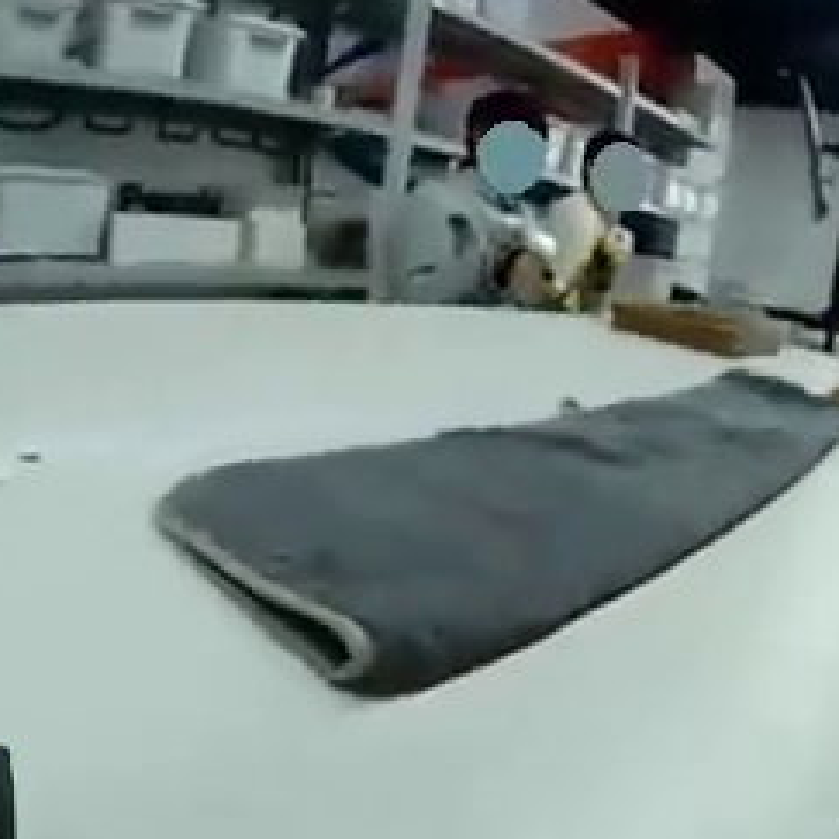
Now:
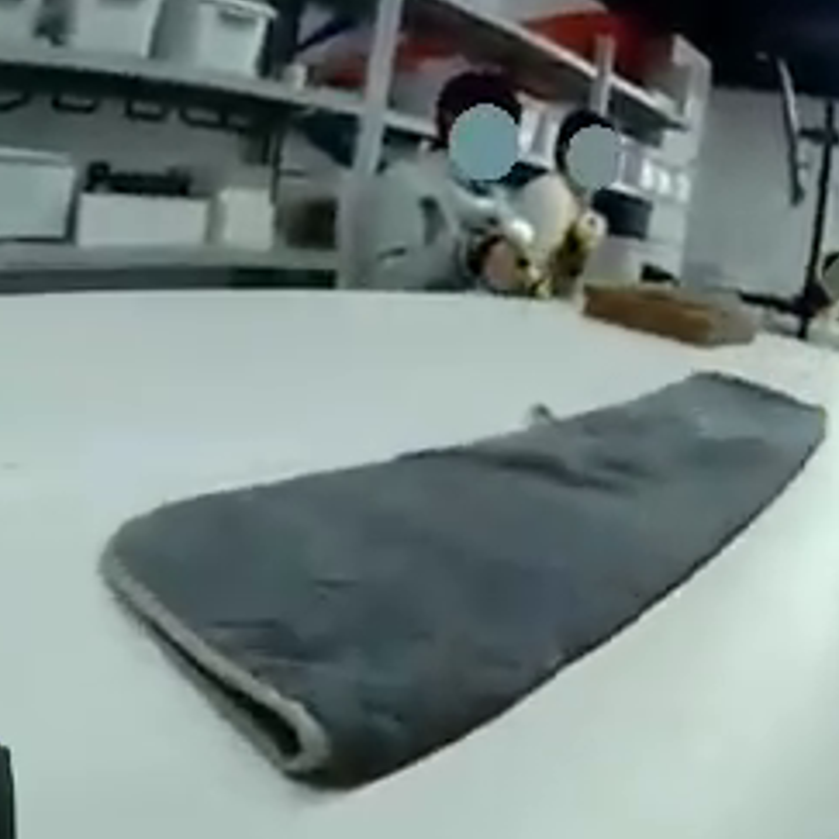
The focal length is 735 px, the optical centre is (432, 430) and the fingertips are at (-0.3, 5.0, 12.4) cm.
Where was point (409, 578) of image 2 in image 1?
[450, 524]
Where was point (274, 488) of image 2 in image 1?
[322, 456]
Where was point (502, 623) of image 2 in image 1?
[539, 563]
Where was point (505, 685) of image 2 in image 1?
[542, 614]
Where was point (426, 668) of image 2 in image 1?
[467, 595]
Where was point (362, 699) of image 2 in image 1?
[406, 616]
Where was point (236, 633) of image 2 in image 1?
[289, 564]
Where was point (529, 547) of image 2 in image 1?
[564, 506]
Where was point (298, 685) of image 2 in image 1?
[348, 603]
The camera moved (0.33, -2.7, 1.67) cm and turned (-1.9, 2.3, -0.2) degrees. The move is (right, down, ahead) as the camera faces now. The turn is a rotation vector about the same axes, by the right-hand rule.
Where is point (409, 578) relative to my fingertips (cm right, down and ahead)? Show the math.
In image 1: (450, 524)
Lens distortion: small
Corrected for the turn = (450, 524) rotated by (1.9, -2.3, 0.2) degrees = (420, 499)
Shift in y = 499 - 578 = -79 px
Pixels from centre = 499 - 430 = 69 px
Depth = (focal length × move down - pixels from centre × move ahead) / shift = (735 × (-2.7) - 69 × 1.67) / (-79) = (-1984.5 - 115.23) / (-79) = -2099.73 / (-79) = 26.6 cm
Right of the camera = (x - centre x) × depth / focal length = (409 - 432) × 26.6 / 735 = -0.8 cm
Down from the camera = (y - centre y) × depth / focal length = (578 - 430) × 26.6 / 735 = 5.4 cm
From the fingertips = (right, down, depth) - fingertips = (-0.8, 5.4, 26.6) - (-0.3, 5.0, 12.4) = (-0.5, 0.4, 14.2) cm
Would the fingertips close on that exact spot? no
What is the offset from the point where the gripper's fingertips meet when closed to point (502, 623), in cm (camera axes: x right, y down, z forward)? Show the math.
In image 1: (539, 563)
Lens distortion: small
Corrected for the turn = (539, 563) rotated by (1.9, -2.3, 0.2) degrees = (508, 538)
Shift in y = 538 - 623 = -85 px
Pixels from centre = 538 - 430 = 108 px
Depth = (focal length × move down - pixels from centre × move ahead) / shift = (735 × (-2.7) - 108 × 1.67) / (-85) = (-1984.5 - 180.36) / (-85) = -2164.86 / (-85) = 25.5 cm
Right of the camera ≈ 2.5 cm
Down from the camera ≈ 6.8 cm
From the fingertips = (right, down, depth) - fingertips = (2.5, 6.8, 25.5) - (-0.3, 5.0, 12.4) = (2.8, 1.8, 13.1) cm
Would the fingertips close on that exact spot? no
